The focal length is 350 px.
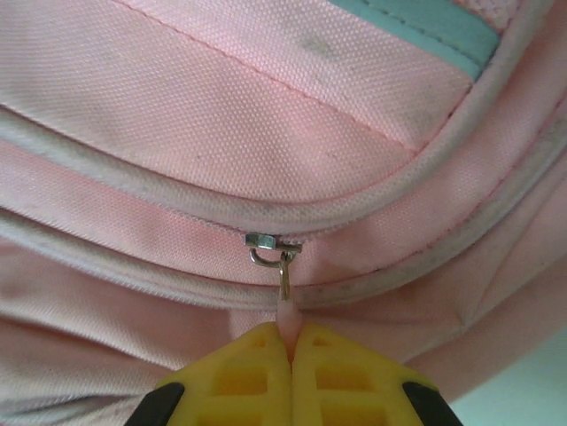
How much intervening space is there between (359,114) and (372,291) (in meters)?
0.050

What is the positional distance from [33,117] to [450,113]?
97 millimetres

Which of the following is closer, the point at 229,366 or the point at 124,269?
the point at 229,366

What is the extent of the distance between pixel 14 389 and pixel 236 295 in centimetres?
6.6

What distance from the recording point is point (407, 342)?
10.4 cm

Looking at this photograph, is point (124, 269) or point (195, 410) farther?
point (124, 269)

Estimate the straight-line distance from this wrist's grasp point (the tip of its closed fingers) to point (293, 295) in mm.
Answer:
14

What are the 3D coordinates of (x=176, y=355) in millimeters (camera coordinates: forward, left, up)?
(102, 31, -41)

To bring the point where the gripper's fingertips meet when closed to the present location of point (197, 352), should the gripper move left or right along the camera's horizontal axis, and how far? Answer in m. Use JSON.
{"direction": "left", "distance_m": 0.028}

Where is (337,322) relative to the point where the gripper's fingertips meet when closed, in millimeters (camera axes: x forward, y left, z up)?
(13, -14, 2)

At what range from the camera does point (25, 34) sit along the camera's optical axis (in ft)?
0.248

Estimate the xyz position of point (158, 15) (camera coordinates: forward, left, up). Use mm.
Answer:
(74, 27, 43)

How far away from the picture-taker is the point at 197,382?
0.210 ft

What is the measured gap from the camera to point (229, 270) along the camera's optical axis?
9.8 centimetres

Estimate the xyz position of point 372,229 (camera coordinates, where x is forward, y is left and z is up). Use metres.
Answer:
(0.095, -0.024, -0.003)

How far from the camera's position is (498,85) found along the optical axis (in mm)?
79

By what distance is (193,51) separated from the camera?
76 mm

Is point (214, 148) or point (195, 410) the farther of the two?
point (214, 148)

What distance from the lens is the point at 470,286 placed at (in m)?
0.104

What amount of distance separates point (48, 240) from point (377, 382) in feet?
0.297

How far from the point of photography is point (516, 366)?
12.1 centimetres

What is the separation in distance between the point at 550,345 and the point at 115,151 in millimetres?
149

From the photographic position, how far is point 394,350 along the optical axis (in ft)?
0.338

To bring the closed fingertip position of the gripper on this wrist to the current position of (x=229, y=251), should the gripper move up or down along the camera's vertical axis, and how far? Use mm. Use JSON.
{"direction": "up", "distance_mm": 25}

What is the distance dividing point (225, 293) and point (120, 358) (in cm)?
3.8
